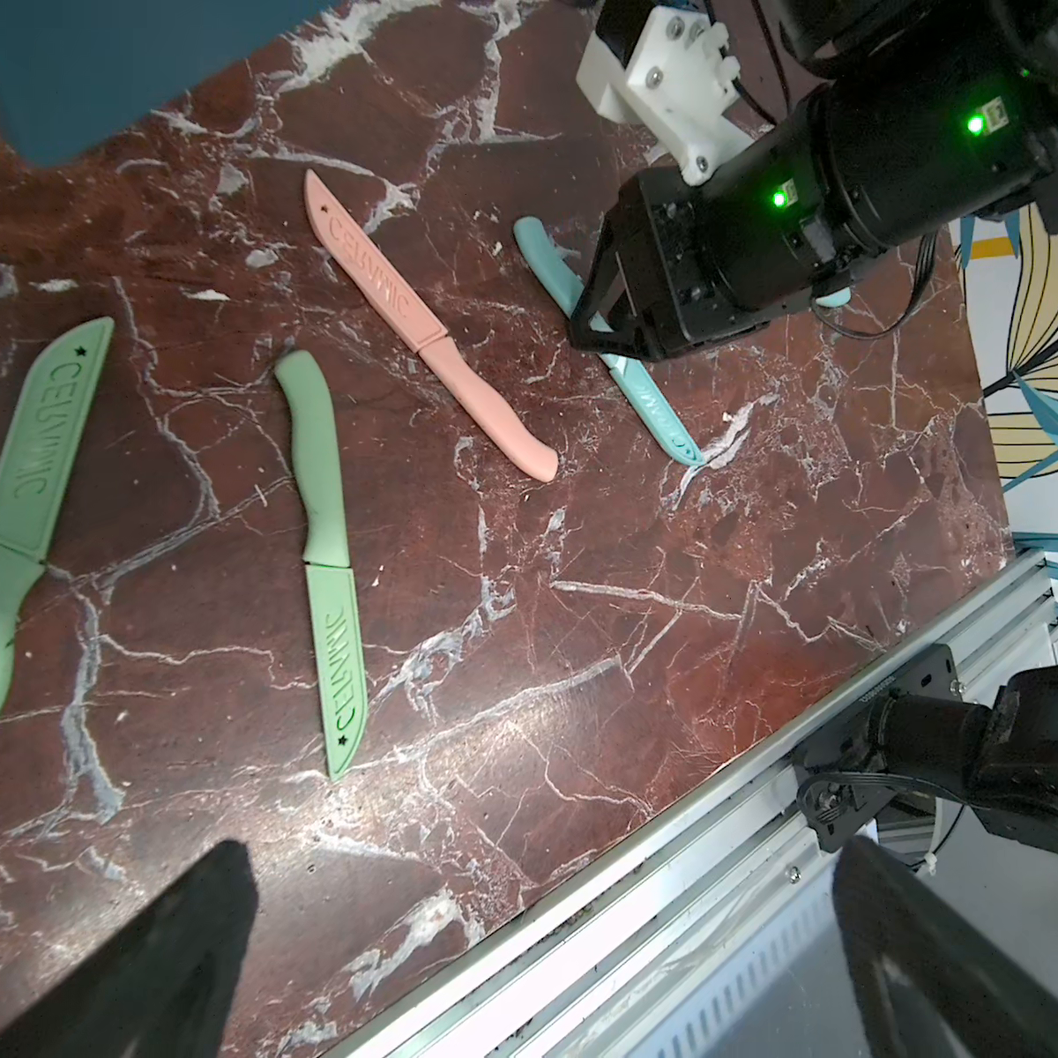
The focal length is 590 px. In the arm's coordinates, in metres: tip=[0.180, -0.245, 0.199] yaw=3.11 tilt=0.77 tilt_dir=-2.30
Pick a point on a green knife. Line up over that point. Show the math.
Green knife: at (27, 487)
Spot straight below the gripper: (309, 693)
Offset right in the image: about -0.097 m
Offset up in the image: about 0.076 m
Image right, in the arm's axes = (cos(yaw), sin(yaw)) = (cos(3.11), sin(3.11)) = (-1.000, 0.032)
Image up, in the arm's axes = (-sin(yaw), cos(yaw)) = (-0.032, -1.000)
Move = offset right * image right + offset up * image up = -0.097 * (-1.000, 0.032) + 0.076 * (-0.032, -1.000) = (0.095, -0.079) m
New position = tip + move = (0.180, -0.245) + (0.095, -0.079) = (0.275, -0.324) m
Length of the move = sqrt(0.095^2 + (-0.079)^2) = 0.124 m
Lined up before the move (within 0.02 m)? 0.124 >= 0.02, so no
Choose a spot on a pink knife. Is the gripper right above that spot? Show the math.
Pink knife: at (339, 233)
Spot straight below the gripper: (309, 693)
Offset right in the image: about 0.006 m
Offset up in the image: about 0.192 m
Image right, in the arm's axes = (cos(yaw), sin(yaw)) = (cos(3.11), sin(3.11)) = (-1.000, 0.032)
Image up, in the arm's axes = (-sin(yaw), cos(yaw)) = (-0.032, -1.000)
Move = offset right * image right + offset up * image up = 0.006 * (-1.000, 0.032) + 0.192 * (-0.032, -1.000) = (-0.012, -0.192) m
New position = tip + move = (0.180, -0.245) + (-0.012, -0.192) = (0.168, -0.437) m
Length of the move = sqrt((-0.012)^2 + (-0.192)^2) = 0.192 m
Lined up (within 0.02 m)? 0.192 >= 0.02, so no
